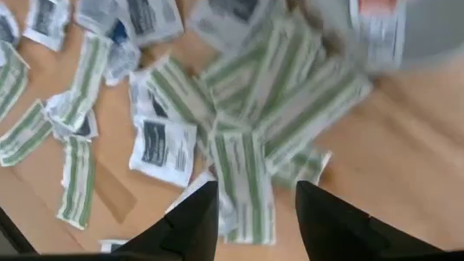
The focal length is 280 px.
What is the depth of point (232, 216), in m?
0.209
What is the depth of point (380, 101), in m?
0.176
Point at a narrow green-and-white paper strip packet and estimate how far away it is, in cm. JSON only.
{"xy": [30, 131], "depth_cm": 27.8}
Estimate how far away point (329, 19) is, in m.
0.179
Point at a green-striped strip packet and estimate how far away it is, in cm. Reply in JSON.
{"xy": [238, 153], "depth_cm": 20.3}
